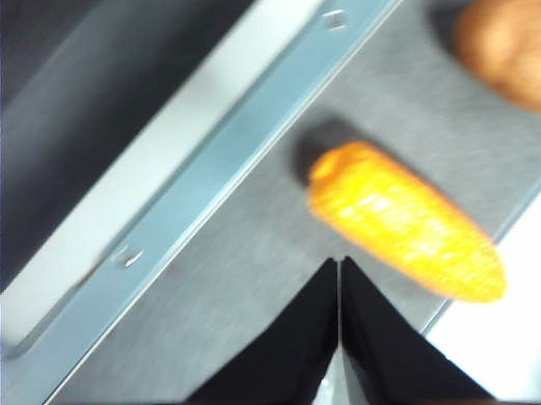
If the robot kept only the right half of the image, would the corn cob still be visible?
yes
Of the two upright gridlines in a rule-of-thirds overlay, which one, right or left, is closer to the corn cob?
right
